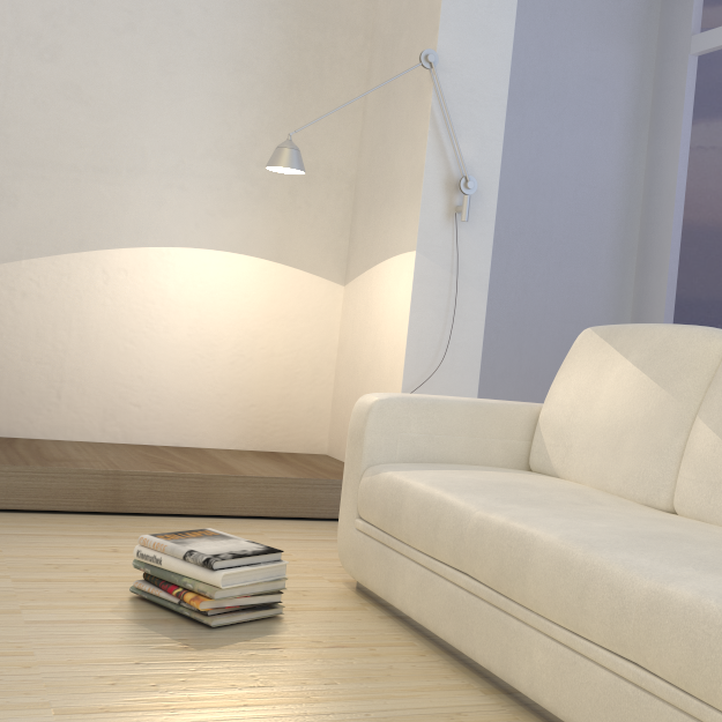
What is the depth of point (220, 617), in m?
2.626
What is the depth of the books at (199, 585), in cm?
263.8
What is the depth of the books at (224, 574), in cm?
263.9
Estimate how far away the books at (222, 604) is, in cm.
262.2
